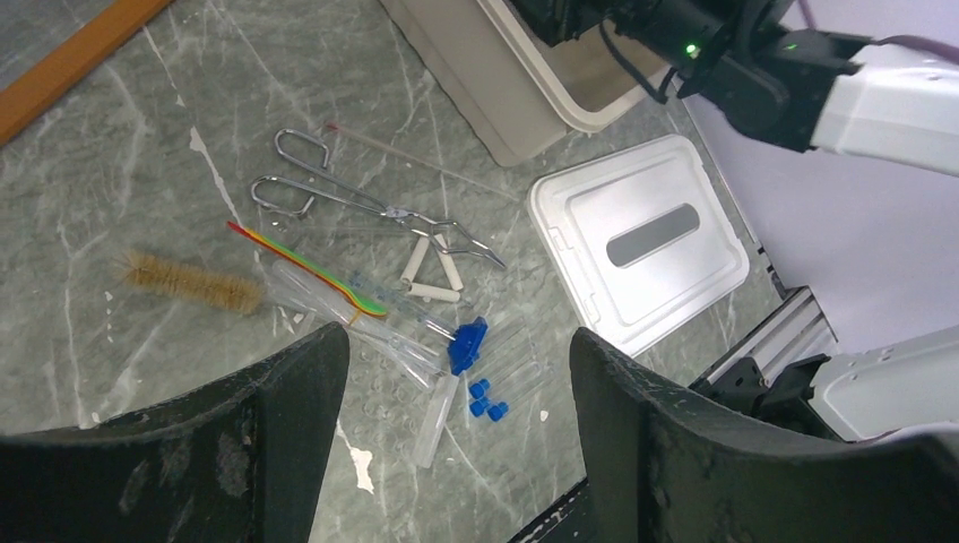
Rotate this picture by 180°. Which side is the bristle brush located at (x=187, y=283) on relative to the white triangle located at (x=435, y=272), right or left?
Right

If a robot wrongly reported which side of the bristle brush located at (x=187, y=283) the white triangle located at (x=435, y=272) is on, what did it report, right or left?
Left

